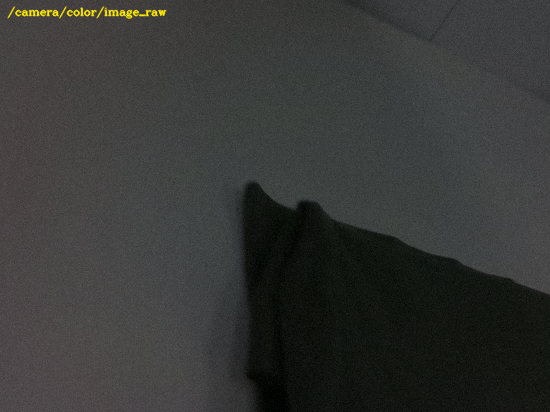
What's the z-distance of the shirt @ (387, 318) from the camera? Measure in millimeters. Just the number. 363
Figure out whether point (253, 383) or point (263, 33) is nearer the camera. point (253, 383)
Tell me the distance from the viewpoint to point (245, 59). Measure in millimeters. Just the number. 564
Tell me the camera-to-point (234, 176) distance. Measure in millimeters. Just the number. 400
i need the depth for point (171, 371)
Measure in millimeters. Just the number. 256
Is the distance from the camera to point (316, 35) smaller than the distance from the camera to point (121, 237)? Nope
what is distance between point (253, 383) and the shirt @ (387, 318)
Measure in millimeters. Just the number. 127
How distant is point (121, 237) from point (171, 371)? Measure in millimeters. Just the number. 86
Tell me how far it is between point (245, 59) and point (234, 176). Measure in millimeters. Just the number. 213
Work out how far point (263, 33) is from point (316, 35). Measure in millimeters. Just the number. 118
